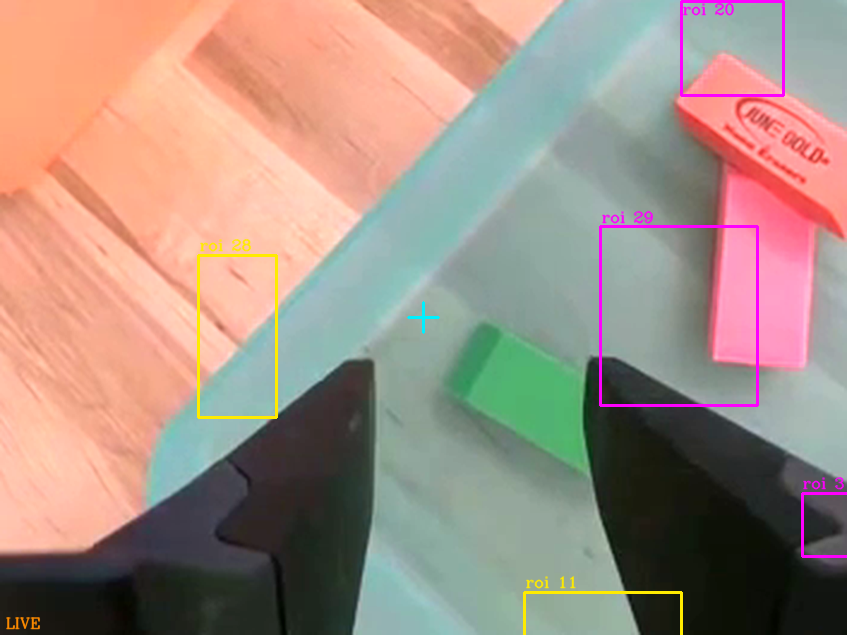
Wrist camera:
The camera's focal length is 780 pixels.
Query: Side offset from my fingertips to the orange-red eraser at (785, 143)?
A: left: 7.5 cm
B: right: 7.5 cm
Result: B
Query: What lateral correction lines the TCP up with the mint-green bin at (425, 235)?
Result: left: 0.8 cm
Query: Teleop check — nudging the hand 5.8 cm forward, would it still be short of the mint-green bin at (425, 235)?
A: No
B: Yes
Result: B
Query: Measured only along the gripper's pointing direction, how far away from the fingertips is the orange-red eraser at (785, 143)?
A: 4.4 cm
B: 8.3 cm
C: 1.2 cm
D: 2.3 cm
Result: B
